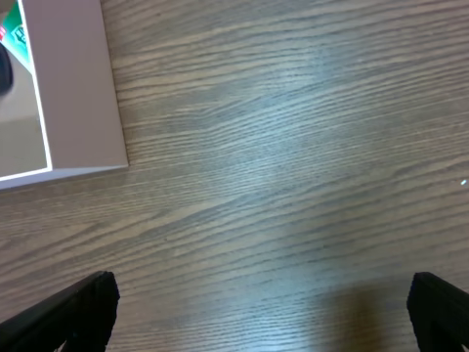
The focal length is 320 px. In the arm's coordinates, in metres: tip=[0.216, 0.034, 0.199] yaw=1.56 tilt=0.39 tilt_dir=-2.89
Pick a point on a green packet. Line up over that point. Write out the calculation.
Green packet: pixel (10, 33)
Where the gripper would land: (282, 199)
Offset right in the image ≈ -0.257 m
Offset up in the image ≈ 0.156 m
Image right, in the arm's axes = (cos(yaw), sin(yaw)) = (cos(1.56), sin(1.56)) = (0.011, 1.000)
Image up, in the arm's axes = (-sin(yaw), cos(yaw)) = (-1.000, 0.011)
Move = offset right × image right + offset up × image up = -0.257 × (0.011, 1.000) + 0.156 × (-1.000, 0.011) = (-0.159, -0.255) m
Goal = tip + move = (0.216, 0.034) + (-0.159, -0.255) = (0.057, -0.221) m
Distance to move = √((-0.159)² + (-0.255)²) = 0.301 m
Lined up to begin with (within 0.02 m)? 0.301 ≥ 0.02, so no
